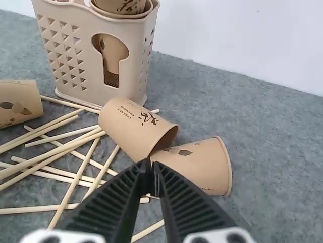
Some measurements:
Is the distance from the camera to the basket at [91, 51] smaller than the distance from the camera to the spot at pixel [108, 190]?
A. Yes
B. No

B

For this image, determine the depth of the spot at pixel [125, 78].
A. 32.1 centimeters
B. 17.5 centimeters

A

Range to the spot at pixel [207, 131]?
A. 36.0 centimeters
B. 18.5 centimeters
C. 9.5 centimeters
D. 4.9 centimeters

A

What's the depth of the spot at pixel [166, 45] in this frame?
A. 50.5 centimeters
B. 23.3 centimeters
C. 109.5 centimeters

A

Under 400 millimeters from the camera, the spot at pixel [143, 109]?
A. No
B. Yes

B

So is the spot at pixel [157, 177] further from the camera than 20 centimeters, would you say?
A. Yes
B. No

B

